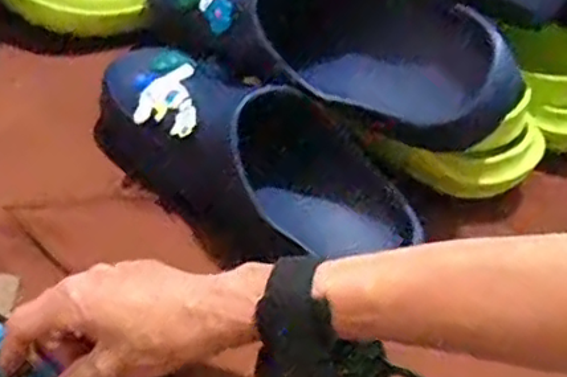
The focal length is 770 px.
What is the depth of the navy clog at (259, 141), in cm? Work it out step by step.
Opposite edges: (116, 57), (389, 250)
Physical span ≈ 22.3 cm
Span in pixels = sqrt((389 - 116)^2 + (250 - 57)^2) = 334 px
Depth = focal length * physical span / span in pixels = 770 * 22.3 / 334 = 51.4 cm
